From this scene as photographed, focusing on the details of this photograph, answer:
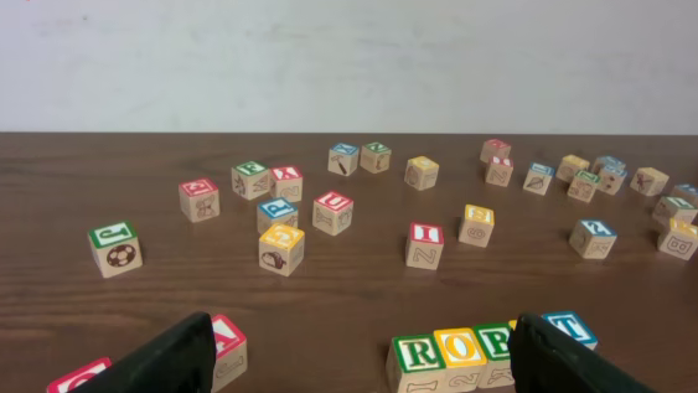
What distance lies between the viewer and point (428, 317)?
329 mm

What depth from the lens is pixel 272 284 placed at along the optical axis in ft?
1.127

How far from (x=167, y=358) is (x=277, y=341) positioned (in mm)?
231

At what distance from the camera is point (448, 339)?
0.274m

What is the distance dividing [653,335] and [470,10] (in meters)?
0.482

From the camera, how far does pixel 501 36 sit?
62.7 cm

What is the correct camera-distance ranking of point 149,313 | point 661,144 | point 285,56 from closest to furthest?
point 149,313
point 285,56
point 661,144

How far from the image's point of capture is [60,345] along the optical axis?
0.275 metres

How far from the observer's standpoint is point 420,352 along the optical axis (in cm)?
26.2

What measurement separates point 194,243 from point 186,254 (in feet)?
0.054

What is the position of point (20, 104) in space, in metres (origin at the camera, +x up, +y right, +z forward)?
(0.118, -0.421, 0.522)

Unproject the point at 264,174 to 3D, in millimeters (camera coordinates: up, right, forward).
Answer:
(25, -93, 449)

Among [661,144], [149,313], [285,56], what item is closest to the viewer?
[149,313]

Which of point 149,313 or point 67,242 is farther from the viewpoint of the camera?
point 67,242

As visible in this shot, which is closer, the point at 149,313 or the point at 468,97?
the point at 149,313

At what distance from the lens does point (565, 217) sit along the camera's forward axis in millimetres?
488

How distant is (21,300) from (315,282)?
0.721 feet

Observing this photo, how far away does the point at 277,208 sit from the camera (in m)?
0.385

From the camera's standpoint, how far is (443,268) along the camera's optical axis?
0.383 m

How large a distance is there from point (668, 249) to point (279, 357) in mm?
440

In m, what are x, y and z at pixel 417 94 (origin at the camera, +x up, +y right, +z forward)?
(0.164, 0.110, 0.645)

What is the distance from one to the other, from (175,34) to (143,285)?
1.137 feet

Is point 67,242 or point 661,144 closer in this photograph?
point 67,242
